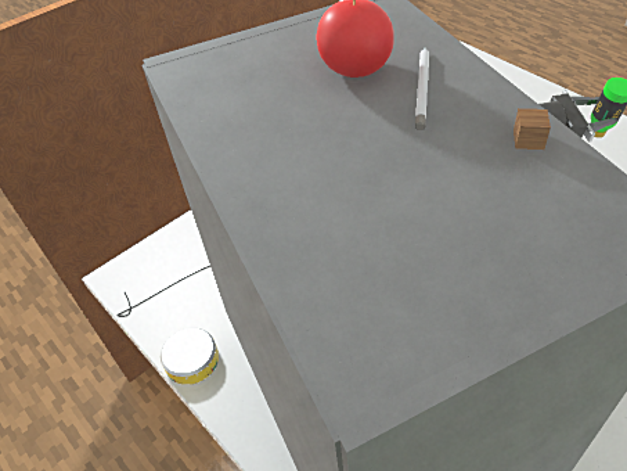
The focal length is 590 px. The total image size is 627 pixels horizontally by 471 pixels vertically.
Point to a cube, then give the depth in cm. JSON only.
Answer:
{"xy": [532, 129], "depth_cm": 49.1}

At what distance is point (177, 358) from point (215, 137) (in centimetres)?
46.9

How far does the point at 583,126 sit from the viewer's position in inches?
37.52

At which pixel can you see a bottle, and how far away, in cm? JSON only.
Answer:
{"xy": [612, 103], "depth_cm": 95.4}

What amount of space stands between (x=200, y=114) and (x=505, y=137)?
0.29 m

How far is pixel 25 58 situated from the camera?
1.09 m

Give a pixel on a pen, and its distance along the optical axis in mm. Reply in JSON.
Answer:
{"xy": [422, 90], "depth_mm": 559}

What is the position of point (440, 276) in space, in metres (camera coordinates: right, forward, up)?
(0.093, 0.425, -0.030)

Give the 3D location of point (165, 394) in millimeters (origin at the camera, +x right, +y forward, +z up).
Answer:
(-438, 1781, -470)

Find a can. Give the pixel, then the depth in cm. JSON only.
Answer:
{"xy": [190, 356], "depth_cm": 91.0}

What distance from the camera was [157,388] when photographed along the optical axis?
1796 mm

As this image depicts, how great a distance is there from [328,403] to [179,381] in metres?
0.59

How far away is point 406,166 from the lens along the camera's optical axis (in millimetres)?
505

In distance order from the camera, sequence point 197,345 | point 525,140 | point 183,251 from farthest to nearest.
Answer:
point 183,251, point 197,345, point 525,140

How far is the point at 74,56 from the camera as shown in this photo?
114.8 cm

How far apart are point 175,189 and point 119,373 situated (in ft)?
2.22

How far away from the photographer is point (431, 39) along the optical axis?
63.6cm

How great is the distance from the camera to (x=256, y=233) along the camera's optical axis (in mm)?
468

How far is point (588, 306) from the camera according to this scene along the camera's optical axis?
39.7 centimetres

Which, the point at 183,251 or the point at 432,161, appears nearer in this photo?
the point at 432,161
